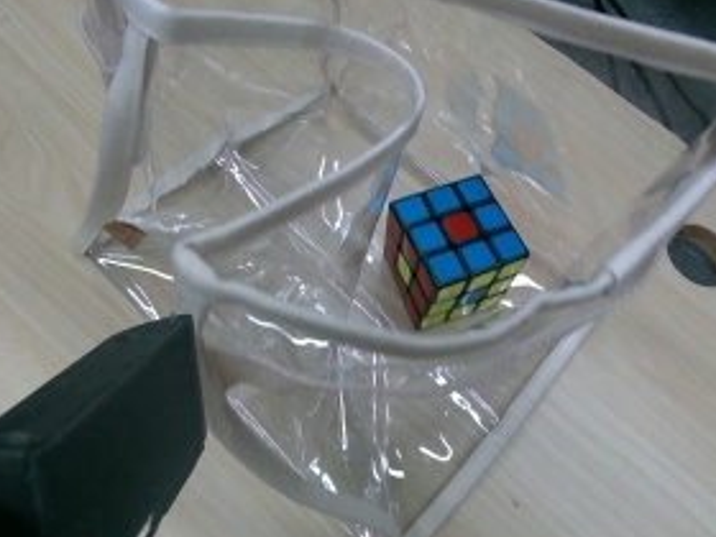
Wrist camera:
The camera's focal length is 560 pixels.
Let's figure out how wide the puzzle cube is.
7.1 cm
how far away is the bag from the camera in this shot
37.9 cm
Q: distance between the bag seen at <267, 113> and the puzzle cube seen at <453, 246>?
18.1 cm
